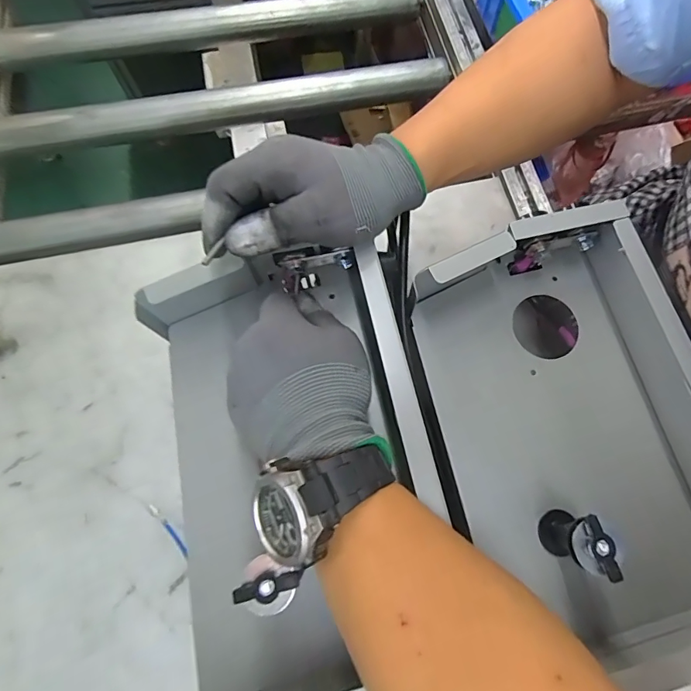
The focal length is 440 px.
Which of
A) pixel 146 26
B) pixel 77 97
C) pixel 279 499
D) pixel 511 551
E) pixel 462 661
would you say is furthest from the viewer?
pixel 77 97

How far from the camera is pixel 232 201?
262 mm

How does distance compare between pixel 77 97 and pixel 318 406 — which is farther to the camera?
pixel 77 97

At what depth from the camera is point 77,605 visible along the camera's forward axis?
40.0 cm

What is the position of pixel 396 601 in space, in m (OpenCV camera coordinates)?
(0.024, 0.109, 0.202)

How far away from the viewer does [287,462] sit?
236 millimetres

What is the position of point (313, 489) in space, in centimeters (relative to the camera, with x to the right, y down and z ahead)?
(-1.3, 6.6, 21.9)

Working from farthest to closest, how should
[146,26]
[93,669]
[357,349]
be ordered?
[146,26], [93,669], [357,349]

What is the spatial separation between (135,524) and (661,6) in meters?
0.547

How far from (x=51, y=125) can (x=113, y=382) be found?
34.7 cm

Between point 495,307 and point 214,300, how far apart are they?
22.8 cm

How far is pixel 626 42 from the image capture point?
0.872 feet

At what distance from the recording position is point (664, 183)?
0.414m

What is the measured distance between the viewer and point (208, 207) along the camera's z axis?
262 millimetres

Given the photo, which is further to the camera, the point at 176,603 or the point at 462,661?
the point at 176,603

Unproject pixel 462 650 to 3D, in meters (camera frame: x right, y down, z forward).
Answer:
(0.050, 0.122, 0.189)

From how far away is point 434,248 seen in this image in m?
0.471

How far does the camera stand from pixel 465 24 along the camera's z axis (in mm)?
552

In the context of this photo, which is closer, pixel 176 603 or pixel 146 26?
pixel 176 603

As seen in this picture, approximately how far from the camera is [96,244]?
0.516 meters

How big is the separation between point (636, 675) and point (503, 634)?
10.8cm

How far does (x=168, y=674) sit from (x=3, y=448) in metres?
0.238

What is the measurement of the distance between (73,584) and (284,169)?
377 mm
